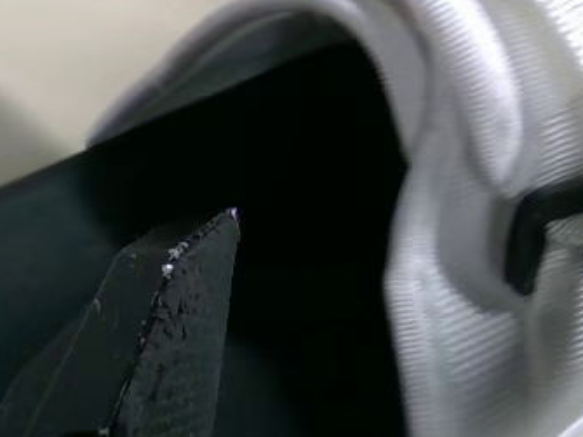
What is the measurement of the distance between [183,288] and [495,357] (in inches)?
1.96

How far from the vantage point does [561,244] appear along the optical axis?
0.096 m

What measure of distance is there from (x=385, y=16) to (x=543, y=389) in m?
0.061

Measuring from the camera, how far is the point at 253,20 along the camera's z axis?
118mm

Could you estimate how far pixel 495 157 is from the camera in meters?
0.092

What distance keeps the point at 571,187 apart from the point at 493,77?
0.065ft

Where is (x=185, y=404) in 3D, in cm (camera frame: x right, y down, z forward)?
(-1.1, 2.0, 7.6)

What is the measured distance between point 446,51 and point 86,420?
63 mm

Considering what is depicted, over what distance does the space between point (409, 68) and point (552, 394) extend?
0.054 m

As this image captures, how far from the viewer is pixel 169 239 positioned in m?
0.083

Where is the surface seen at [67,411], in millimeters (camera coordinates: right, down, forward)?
(-19, 17, 62)

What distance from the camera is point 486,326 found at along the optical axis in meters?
0.100

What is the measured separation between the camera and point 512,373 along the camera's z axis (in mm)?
102

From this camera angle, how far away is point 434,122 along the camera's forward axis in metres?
0.094

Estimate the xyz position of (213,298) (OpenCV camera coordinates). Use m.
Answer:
(-0.010, 0.010, 0.089)

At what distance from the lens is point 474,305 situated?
0.327ft

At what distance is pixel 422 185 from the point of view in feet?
0.317

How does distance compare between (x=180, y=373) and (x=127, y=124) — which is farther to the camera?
(x=127, y=124)
